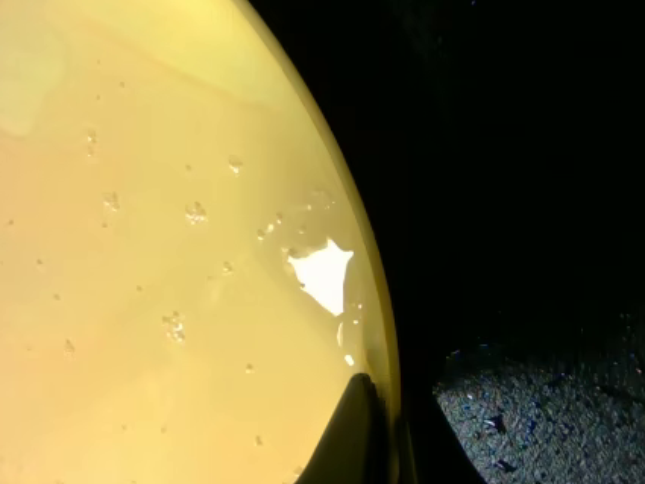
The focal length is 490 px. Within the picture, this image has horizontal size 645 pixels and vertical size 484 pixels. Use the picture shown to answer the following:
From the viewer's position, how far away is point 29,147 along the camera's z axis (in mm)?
106

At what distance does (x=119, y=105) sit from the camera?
98mm

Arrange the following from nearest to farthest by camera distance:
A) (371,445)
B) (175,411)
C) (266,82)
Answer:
1. (371,445)
2. (266,82)
3. (175,411)

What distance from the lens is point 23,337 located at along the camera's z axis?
0.123 m

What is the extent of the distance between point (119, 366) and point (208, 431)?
2.5 centimetres

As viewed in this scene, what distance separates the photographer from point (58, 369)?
0.403ft

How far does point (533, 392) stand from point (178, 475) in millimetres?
84

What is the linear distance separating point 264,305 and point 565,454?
2.71 inches

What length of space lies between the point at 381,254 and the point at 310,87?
3.3cm

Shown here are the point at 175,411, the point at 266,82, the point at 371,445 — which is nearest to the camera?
the point at 371,445

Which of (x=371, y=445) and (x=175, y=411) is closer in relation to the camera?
(x=371, y=445)

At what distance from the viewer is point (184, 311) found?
110 millimetres

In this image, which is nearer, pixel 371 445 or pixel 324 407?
pixel 371 445

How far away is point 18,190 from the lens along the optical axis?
0.111 metres

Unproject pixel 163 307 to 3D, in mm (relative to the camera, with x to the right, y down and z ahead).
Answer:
(-34, 14, 111)

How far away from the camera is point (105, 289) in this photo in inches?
4.46

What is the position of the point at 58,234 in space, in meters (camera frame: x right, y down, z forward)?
(-0.056, -0.002, 0.112)

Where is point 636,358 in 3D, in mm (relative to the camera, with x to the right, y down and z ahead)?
(58, 22, 86)

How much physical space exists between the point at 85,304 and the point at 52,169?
0.030m

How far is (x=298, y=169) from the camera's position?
3.58 inches

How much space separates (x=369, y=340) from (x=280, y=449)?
0.123 feet

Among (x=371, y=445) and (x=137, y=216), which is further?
(x=137, y=216)

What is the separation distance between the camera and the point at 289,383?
105 mm
